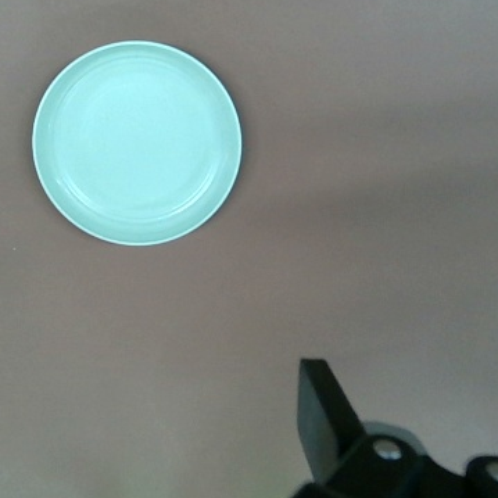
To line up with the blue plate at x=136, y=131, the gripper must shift left.
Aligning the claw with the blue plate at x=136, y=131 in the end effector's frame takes 3 cm left and 6 cm up.
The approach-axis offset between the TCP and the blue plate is 37 cm.
